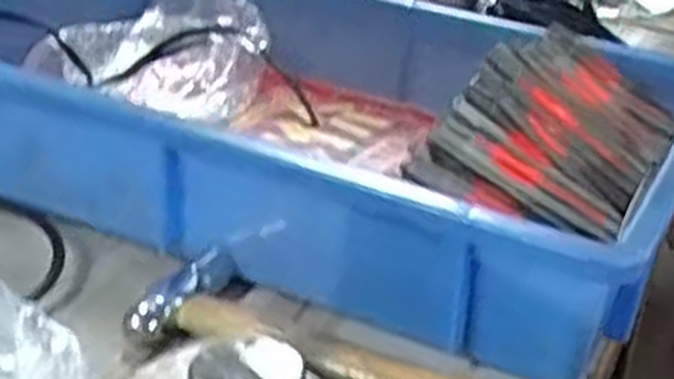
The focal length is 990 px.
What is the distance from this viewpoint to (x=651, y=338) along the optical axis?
1634mm

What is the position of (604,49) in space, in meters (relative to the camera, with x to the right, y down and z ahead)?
(0.169, -0.089, 0.608)

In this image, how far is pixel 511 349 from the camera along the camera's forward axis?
0.415 m

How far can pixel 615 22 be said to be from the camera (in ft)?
3.198

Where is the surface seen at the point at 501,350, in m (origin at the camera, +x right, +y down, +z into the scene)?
(0.070, 0.069, 0.418)

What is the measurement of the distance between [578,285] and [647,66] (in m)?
0.287

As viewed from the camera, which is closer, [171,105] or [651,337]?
[171,105]

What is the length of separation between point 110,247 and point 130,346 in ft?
0.272

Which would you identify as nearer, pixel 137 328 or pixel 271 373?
pixel 271 373

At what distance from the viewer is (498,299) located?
0.399 metres

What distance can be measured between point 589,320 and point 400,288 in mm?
84

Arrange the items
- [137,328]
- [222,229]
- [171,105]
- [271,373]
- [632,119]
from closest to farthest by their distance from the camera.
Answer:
1. [271,373]
2. [137,328]
3. [222,229]
4. [632,119]
5. [171,105]

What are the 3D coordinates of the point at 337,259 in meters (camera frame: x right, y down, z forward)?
(0.000, 0.031, 0.440)

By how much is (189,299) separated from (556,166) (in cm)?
18.4

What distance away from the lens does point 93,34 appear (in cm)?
65.1

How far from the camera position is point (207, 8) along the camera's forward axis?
0.732 meters

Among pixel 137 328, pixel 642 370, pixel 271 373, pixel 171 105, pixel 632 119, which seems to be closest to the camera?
pixel 271 373

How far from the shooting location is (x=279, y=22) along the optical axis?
706 millimetres

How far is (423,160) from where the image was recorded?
18.21 inches

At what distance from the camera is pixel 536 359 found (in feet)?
1.358

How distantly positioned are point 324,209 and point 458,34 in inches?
10.64

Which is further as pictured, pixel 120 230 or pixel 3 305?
pixel 120 230

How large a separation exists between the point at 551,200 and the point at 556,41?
0.569 ft
